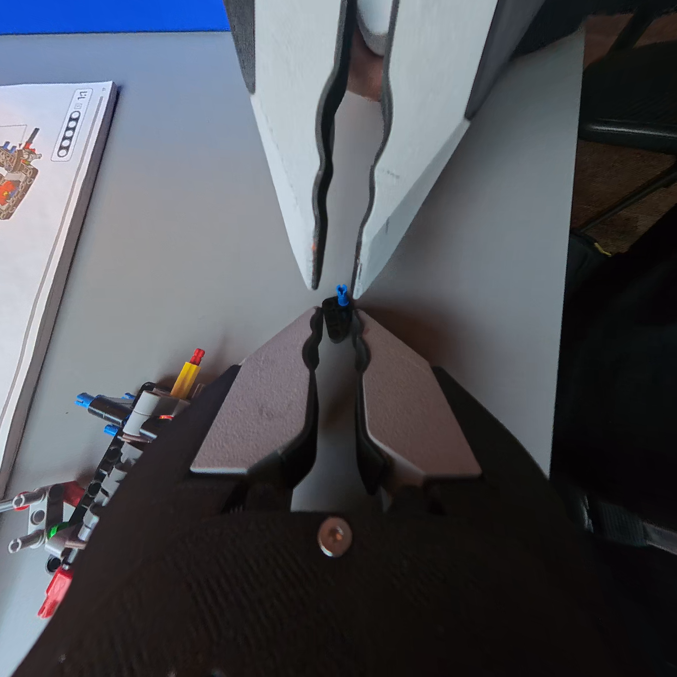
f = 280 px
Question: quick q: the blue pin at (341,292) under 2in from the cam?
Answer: no

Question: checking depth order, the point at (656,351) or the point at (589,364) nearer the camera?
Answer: point at (656,351)

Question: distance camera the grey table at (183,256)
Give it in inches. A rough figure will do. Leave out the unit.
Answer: 7

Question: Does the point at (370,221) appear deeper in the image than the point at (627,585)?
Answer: no

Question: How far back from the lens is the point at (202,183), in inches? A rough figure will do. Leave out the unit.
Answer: 7

